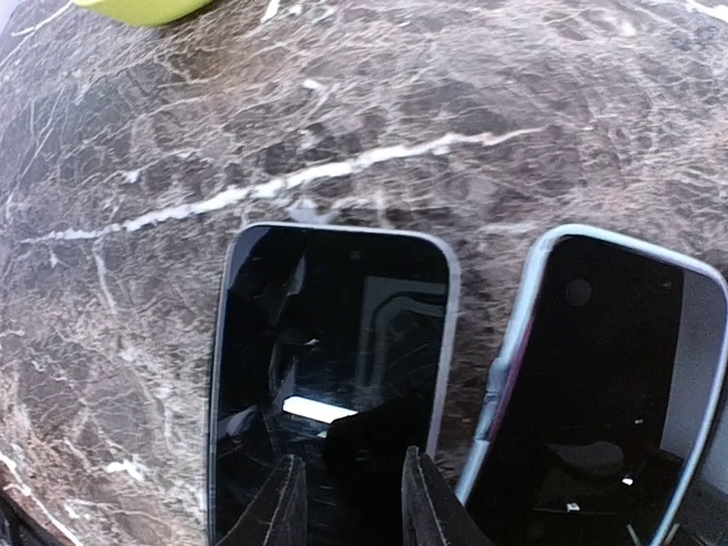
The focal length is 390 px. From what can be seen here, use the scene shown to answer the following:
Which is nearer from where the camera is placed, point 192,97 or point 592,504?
point 592,504

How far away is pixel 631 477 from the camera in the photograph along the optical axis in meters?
0.09

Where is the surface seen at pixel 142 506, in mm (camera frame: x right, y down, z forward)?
(-96, 106, 139)

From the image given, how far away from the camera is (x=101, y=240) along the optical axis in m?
0.16

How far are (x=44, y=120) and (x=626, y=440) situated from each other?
34.7cm

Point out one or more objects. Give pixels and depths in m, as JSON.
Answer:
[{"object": "phone case", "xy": [603, 375], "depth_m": 0.094}]

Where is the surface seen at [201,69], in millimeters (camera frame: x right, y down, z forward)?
(-72, -97, 159)

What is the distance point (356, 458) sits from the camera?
0.10 meters

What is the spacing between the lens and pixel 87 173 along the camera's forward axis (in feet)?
0.56

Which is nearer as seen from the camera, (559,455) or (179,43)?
(559,455)

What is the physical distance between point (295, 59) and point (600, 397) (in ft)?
0.55

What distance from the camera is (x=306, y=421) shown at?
108mm

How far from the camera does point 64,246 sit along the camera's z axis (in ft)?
0.55

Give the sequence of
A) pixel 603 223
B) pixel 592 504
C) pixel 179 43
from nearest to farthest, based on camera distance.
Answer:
pixel 592 504 < pixel 603 223 < pixel 179 43

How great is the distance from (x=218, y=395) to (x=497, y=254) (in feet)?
0.33

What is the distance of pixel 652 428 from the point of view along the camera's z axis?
87mm

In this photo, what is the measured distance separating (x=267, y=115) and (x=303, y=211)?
0.149 feet

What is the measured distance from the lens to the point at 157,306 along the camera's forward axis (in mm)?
147
